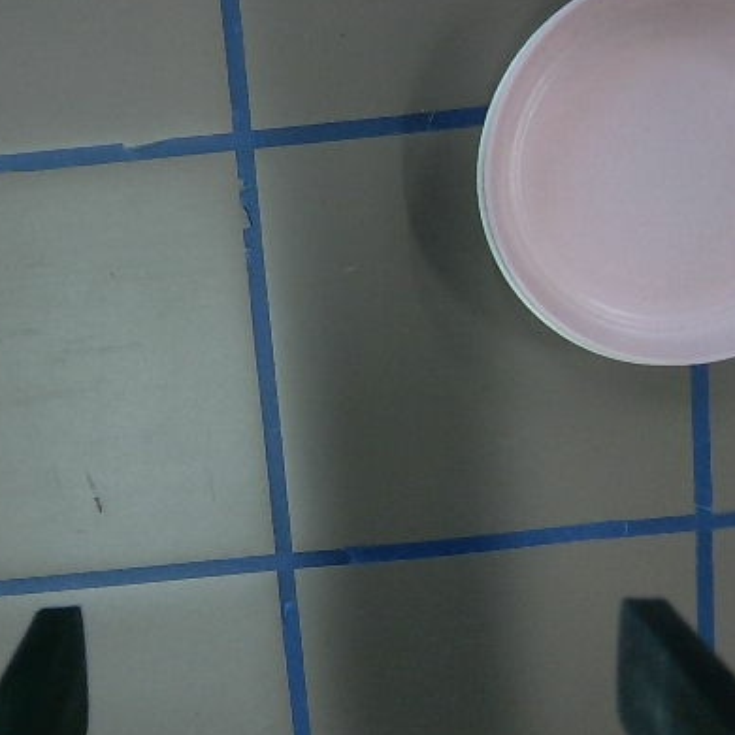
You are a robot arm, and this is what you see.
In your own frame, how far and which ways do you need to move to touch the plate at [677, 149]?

197 mm right, 107 mm up, 320 mm forward

